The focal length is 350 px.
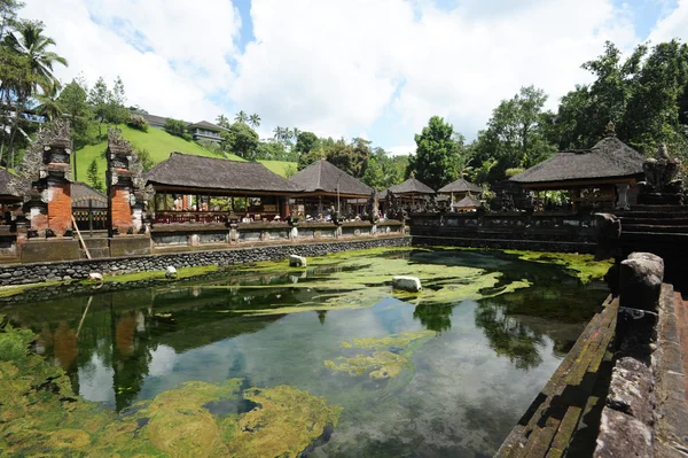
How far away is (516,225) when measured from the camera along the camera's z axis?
2116cm

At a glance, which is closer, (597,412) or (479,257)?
(597,412)

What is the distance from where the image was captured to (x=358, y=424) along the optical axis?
441 centimetres

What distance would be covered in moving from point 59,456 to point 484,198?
38896mm

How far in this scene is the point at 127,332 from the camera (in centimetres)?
790

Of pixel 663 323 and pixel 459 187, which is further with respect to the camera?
pixel 459 187

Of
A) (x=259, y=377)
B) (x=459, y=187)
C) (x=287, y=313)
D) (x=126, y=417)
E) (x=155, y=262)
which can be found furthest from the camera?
(x=459, y=187)

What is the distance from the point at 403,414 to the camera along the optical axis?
4602 mm

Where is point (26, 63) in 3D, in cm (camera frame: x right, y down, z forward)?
(-2850, -1484, 3123)

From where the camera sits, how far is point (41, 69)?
114 ft

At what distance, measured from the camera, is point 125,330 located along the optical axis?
804cm

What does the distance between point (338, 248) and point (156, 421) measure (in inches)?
651

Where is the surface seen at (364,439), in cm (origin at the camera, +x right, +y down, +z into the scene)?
(24, 250, 414)

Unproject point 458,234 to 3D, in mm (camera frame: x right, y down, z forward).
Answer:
(7849, 394, 23906)

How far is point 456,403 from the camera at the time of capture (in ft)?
15.9

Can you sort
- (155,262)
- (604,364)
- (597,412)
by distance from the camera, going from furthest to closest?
(155,262), (604,364), (597,412)

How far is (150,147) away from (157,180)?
147 ft

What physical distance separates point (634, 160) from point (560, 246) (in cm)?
620

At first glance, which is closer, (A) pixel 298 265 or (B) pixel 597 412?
(B) pixel 597 412

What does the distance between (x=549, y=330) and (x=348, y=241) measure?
14.3m

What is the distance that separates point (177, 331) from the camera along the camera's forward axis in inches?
314

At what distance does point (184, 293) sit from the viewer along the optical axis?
1127 cm

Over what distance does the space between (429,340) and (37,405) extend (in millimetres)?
6481
